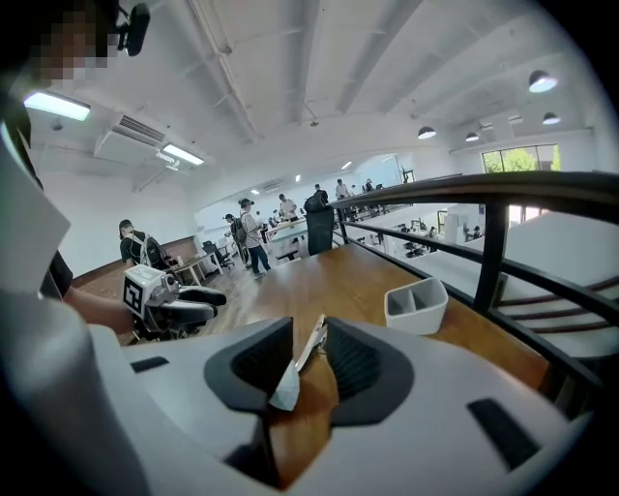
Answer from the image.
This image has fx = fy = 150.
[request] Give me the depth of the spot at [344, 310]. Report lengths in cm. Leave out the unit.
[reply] 39.2
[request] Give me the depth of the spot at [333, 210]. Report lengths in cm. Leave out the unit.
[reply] 119.8
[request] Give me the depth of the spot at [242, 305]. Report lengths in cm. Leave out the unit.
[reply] 204.8
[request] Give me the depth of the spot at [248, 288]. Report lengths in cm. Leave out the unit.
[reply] 262.5
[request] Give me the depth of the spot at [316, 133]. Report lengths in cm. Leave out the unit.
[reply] 355.2
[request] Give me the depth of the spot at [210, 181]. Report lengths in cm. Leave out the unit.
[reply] 363.5
